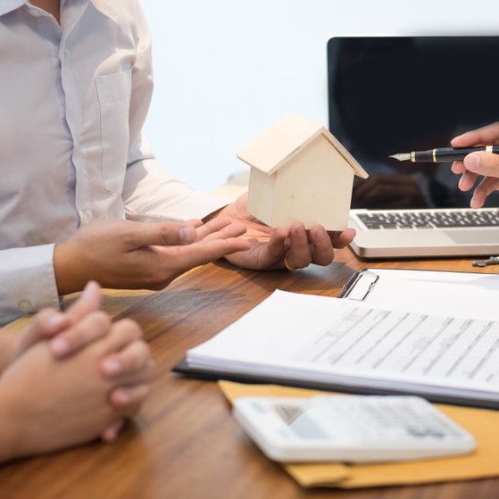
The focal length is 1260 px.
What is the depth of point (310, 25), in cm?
168.5
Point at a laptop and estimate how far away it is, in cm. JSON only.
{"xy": [436, 113], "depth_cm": 144.4}
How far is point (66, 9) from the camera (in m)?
1.19
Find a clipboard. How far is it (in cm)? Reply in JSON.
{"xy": [374, 351], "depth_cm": 91.7}
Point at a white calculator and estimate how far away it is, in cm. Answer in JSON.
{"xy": [349, 428], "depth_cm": 80.5}
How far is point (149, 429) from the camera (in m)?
0.84
